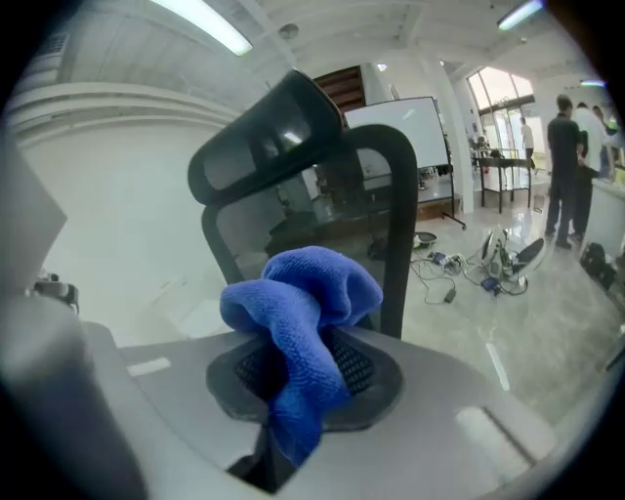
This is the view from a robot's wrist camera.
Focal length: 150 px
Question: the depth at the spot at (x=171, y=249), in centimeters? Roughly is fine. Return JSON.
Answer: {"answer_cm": 124}

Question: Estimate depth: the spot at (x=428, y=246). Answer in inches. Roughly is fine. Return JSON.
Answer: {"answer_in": 56}

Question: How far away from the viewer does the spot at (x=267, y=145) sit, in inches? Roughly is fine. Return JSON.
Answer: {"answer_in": 9}

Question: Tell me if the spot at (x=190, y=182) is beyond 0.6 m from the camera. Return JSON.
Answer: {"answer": false}

